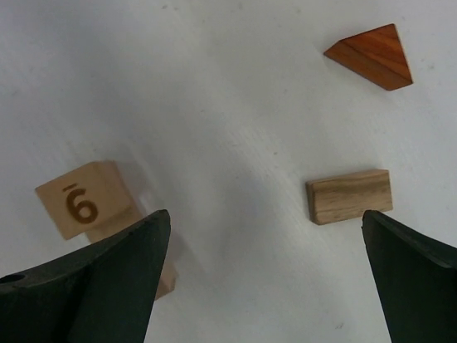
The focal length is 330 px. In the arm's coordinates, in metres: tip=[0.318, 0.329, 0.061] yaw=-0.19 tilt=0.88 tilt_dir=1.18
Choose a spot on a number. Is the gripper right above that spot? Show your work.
Number: at (75, 208)
Going straight down, the gripper lands at: (243, 194)
Offset right in the image ≈ -0.092 m
Offset up in the image ≈ 0.000 m
Image right, in the arm's axes = (cos(yaw), sin(yaw)) = (cos(-0.19), sin(-0.19)) = (0.982, -0.189)
Image up, in the arm's axes = (-sin(yaw), cos(yaw)) = (0.189, 0.982)
Move = offset right * image right + offset up * image up = -0.092 * (0.982, -0.189) + 0.000 * (0.189, 0.982) = (-0.090, 0.017) m
Target = tip + move = (0.318, 0.329) + (-0.090, 0.017) = (0.228, 0.346) m
Distance to move = sqrt((-0.090)^2 + 0.017^2) = 0.092 m
Lined up (within 0.02 m)? 0.092 >= 0.02, so no
